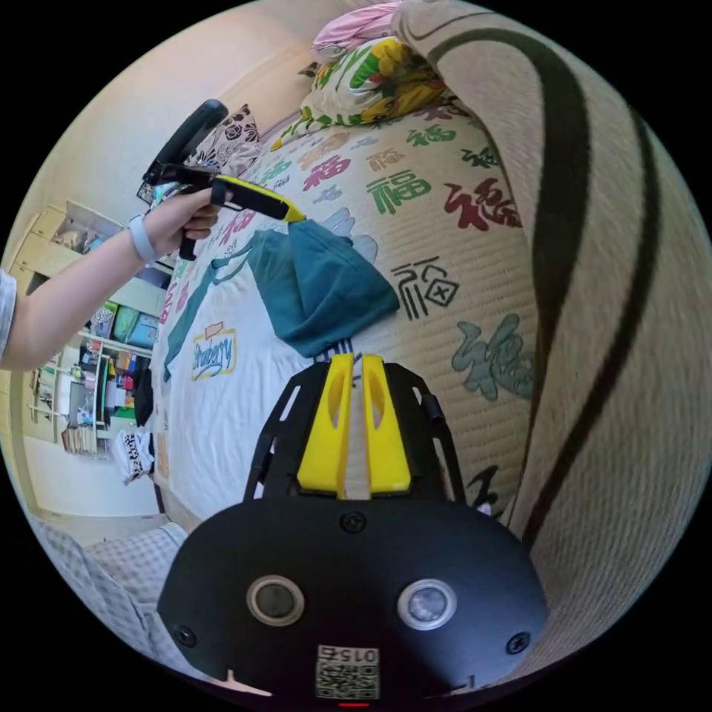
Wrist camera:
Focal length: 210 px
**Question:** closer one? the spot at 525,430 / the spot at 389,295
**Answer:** The spot at 525,430 is closer.

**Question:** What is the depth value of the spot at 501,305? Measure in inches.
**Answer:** Looks like 6.7 in.

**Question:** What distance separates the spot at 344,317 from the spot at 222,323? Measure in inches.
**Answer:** Close to 11.4 in.

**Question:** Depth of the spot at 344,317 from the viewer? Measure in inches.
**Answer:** The camera is 8.6 in from the spot at 344,317.

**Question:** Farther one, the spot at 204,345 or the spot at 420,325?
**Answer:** The spot at 204,345, I'd say.

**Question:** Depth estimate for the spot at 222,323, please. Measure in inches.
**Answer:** Its depth is about 14.0 in.

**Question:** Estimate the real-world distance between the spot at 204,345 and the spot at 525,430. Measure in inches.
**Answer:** I get 21.4 in.

